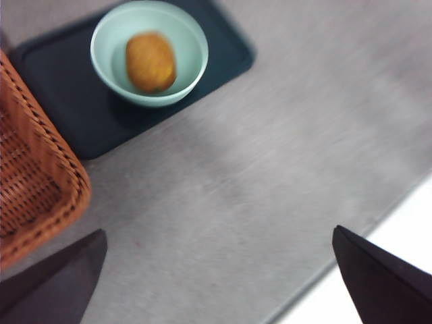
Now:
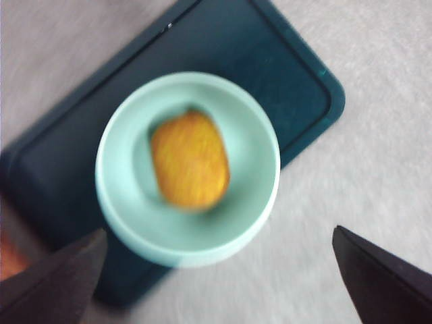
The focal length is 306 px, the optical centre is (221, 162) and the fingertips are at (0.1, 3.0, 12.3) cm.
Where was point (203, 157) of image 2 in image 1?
[160, 51]
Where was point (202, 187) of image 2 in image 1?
[156, 69]
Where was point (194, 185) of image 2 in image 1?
[152, 66]
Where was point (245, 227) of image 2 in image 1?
[176, 91]
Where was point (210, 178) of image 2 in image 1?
[163, 64]
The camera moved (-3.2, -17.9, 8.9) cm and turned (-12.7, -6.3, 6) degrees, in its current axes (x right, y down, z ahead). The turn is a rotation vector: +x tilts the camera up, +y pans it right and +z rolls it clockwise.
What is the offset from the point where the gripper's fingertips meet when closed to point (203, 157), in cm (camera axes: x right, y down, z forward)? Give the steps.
Match in image 1: (160, 51)
Lens distortion: small
Corrected for the turn = (160, 51) rotated by (12.7, 6.3, -6) degrees = (174, -25)
Parallax in y = -25 − 157 = -182 px
Pixels from centre = -25 − 162 = -187 px
Depth = (focal length × move down − pixels from centre × move ahead) / parallax = (306 × (-17.9) − (-187) × 8.9) / (-182) = (-5477.4 − (-1664.3)) / (-182) = -3813.1 / (-182) = 21.0 cm
Right of the camera = (x − centre x) × depth / focal length = (203 − 221) × 21.0 / 306 = -1.2 cm
Down from the camera = (y − centre y) × depth / focal length = (157 − 162) × 21.0 / 306 = -0.3 cm
Offset = (right, down, depth) − fingertips = (-1.2, -0.3, 21.0) − (0.1, 3.0, 12.3) = (-1.3, -3.3, 8.7) cm
Between the fingers? no
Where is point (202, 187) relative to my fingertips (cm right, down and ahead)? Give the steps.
Match in image 1: (156, 69)
Lens distortion: small
Corrected for the turn = (156, 69) rotated by (12.7, 6.3, -6) degrees = (172, -3)
Parallax in y = -3 − 187 = -190 px
Pixels from centre = -3 − 162 = -165 px
Depth = (focal length × move down − pixels from centre × move ahead) / parallax = (306 × (-17.9) − (-165) × 8.9) / (-190) = (-5477.4 − (-1468.5)) / (-190) = -4008.9 / (-190) = 21.1 cm
Right of the camera = (x − centre x) × depth / focal length = (202 − 221) × 21.1 / 306 = -1.3 cm
Down from the camera = (y − centre y) × depth / focal length = (187 − 162) × 21.1 / 306 = 1.7 cm
Offset = (right, down, depth) − fingertips = (-1.3, 1.7, 21.1) − (0.1, 3.0, 12.3) = (-1.4, -1.3, 8.8) cm
Between the fingers? no
